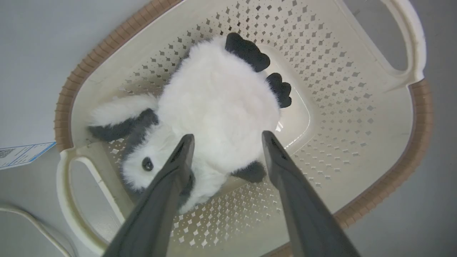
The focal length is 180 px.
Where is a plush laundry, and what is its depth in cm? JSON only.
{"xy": [221, 104], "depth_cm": 17.8}
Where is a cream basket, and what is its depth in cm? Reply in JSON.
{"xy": [421, 117], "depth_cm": 13.8}
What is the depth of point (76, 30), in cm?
14.3
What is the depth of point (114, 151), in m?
0.207
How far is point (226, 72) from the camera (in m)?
0.182
